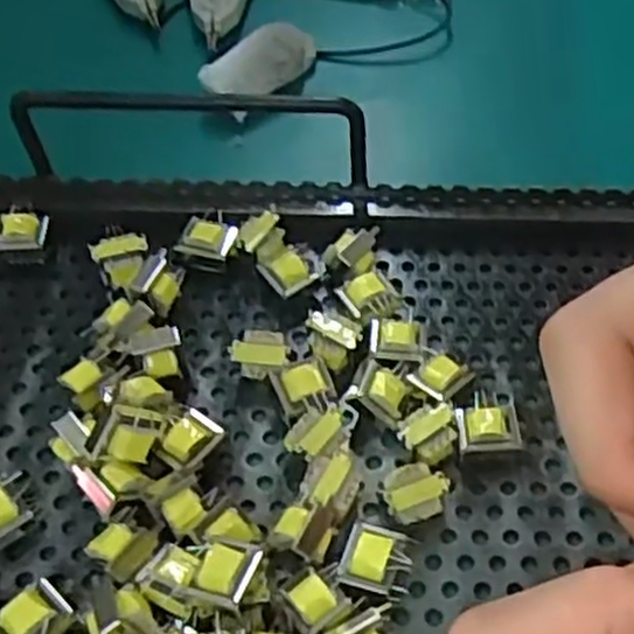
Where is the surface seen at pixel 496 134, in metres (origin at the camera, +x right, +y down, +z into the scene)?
(0.163, -0.164, 0.778)

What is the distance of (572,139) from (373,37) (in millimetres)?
371

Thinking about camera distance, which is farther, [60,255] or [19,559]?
[60,255]

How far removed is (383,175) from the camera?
80.0 centimetres

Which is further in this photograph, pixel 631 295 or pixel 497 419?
pixel 497 419

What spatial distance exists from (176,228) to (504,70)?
1.498 ft

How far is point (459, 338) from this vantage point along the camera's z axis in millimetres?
320

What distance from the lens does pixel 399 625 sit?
0.836ft

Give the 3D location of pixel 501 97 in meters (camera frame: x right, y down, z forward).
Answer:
(0.159, -0.189, 0.746)

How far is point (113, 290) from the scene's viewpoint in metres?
0.34

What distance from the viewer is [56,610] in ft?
0.83

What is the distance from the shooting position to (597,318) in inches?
6.79

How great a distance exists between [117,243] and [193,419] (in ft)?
0.27

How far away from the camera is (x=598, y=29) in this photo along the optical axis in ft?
2.29

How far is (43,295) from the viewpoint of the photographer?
0.34 metres

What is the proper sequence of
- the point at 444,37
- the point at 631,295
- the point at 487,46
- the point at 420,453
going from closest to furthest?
the point at 631,295 < the point at 420,453 < the point at 444,37 < the point at 487,46

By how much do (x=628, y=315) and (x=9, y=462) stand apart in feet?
0.70

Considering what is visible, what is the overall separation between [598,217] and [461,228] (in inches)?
2.13

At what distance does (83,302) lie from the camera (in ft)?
1.11

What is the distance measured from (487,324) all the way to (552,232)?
1.95 inches

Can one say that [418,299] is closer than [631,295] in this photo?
No

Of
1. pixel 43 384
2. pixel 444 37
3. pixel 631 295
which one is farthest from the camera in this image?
pixel 444 37

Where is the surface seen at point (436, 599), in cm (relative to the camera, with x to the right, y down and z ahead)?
(3.6, 8.6, 25.8)
